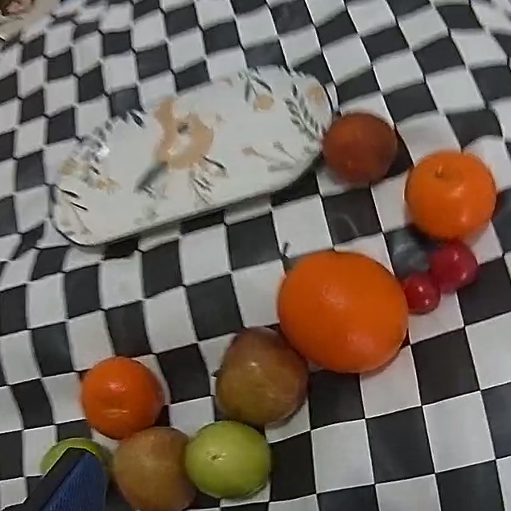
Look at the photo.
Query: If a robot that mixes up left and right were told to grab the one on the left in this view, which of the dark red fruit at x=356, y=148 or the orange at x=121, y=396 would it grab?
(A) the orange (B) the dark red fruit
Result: B
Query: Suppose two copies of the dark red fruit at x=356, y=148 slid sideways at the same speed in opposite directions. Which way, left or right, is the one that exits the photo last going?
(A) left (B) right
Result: A
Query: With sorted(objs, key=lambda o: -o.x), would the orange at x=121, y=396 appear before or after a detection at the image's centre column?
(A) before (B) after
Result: B
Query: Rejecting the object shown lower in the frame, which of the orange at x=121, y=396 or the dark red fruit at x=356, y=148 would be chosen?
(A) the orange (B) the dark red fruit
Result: B
